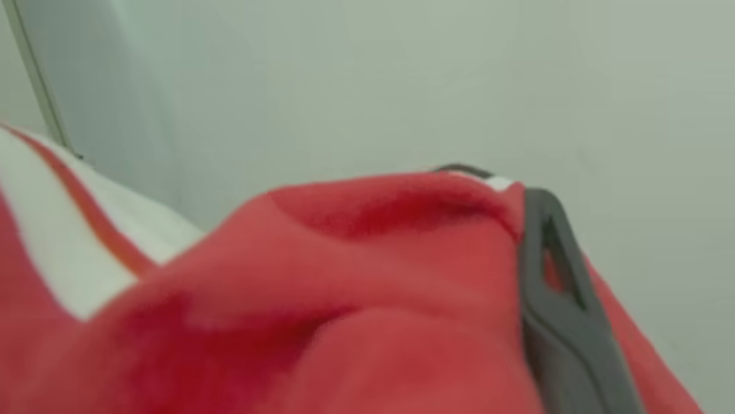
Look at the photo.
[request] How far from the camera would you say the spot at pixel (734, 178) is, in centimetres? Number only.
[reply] 49.7
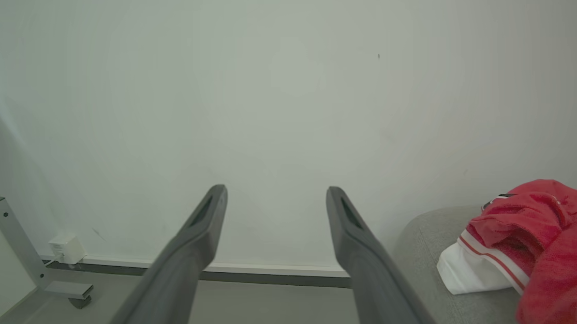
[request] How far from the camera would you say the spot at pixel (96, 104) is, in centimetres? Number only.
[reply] 63.0
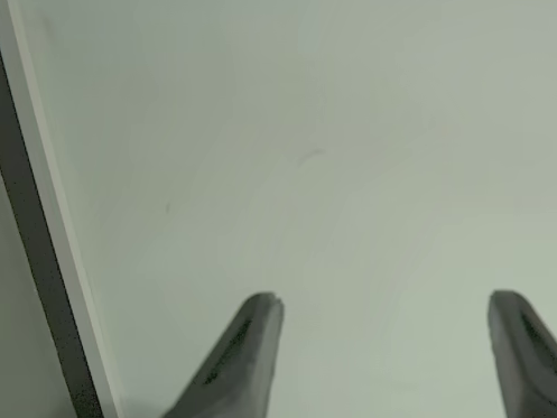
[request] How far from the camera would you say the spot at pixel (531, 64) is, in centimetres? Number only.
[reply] 53.0
